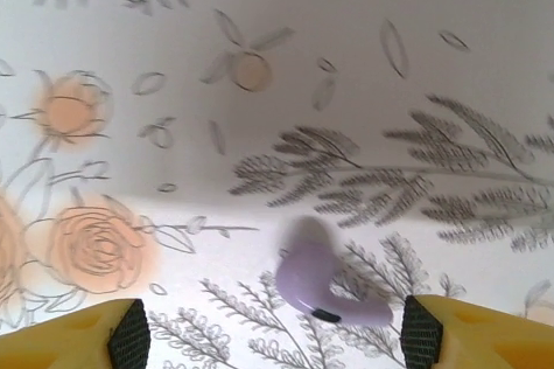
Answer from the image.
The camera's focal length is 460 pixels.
gap between jaw tips and the lilac earbud (cm)? Leave out the unit.
Answer:
2.6
